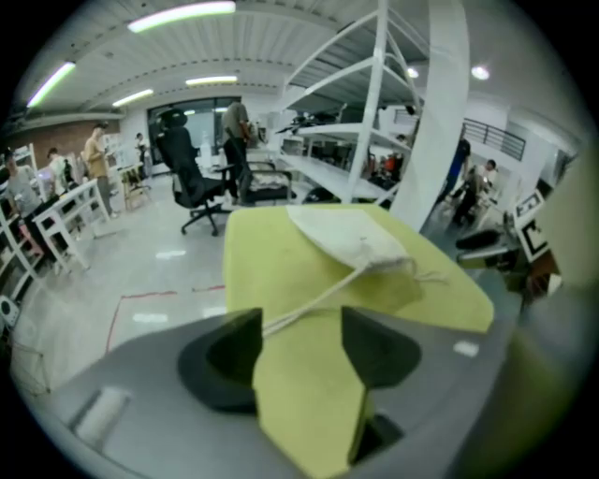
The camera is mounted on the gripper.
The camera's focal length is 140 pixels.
Q: Point 408,166 is how far from the camera (cm)?
A: 78.9 centimeters
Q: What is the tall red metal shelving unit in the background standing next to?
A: The shelving is white, not red; it's beside a white pillar.
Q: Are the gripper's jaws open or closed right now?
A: Open, with a gap between them
Q: How far off is point 257,239 from whoever took this picture (cm)?
A: 30.3 centimeters
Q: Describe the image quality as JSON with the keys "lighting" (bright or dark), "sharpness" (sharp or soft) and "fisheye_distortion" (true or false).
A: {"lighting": "bright", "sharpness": "soft", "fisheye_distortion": true}
